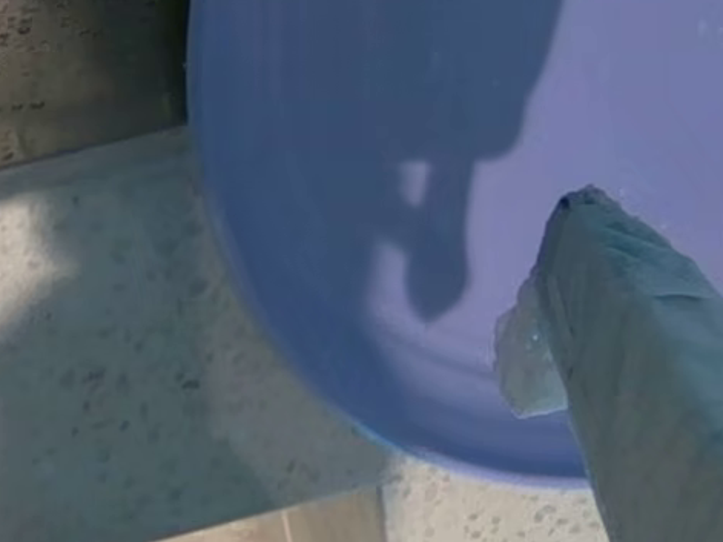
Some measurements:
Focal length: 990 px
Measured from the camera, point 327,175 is 8.0in away.
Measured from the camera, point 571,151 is 8.9in away.
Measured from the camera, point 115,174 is 7.9in away.
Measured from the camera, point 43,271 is 8.1in away.
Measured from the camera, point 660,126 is 9.0in away.
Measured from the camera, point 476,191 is 8.8in away.
